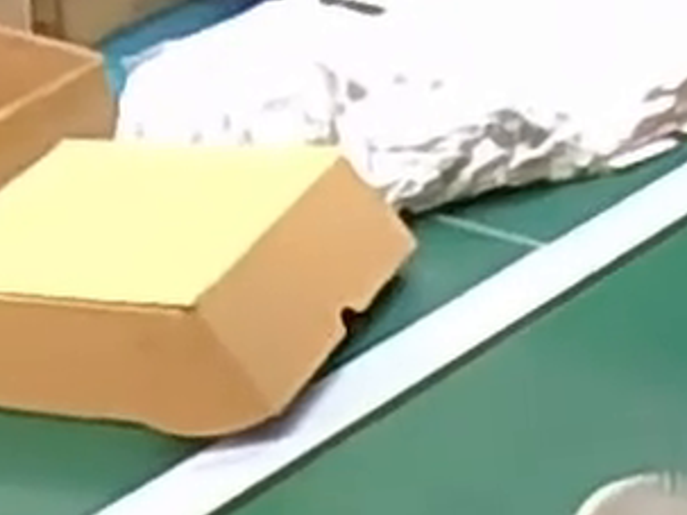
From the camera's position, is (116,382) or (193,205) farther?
(193,205)

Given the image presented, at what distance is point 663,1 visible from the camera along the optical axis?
1.235 metres

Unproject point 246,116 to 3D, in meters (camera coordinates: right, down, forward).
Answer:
(-0.061, -0.087, 1.120)

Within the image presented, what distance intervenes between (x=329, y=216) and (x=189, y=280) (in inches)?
4.32

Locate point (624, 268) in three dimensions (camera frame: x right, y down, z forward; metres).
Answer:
(0.169, 0.007, 1.081)

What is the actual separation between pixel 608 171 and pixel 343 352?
0.275 meters

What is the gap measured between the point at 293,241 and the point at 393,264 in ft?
0.296

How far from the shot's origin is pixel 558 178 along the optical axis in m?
1.130

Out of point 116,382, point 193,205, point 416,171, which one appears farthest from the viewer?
point 416,171

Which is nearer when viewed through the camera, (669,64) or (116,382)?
(116,382)

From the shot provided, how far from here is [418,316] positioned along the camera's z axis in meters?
0.990

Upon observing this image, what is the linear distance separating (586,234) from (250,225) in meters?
0.224

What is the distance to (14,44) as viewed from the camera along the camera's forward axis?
7.868ft

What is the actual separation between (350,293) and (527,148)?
205 millimetres

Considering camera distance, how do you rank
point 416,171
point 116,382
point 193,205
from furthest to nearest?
point 416,171, point 193,205, point 116,382

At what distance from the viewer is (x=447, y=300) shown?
1.015 m

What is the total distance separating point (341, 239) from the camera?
38.66 inches

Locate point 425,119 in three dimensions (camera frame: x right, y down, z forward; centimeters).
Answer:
(5.0, -8.5, 111.2)

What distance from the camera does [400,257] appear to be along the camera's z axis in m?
1.022

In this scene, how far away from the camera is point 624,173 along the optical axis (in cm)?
114.2

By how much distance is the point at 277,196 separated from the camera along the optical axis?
0.979m

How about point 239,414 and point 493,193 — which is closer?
point 239,414

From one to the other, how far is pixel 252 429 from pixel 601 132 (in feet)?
1.155
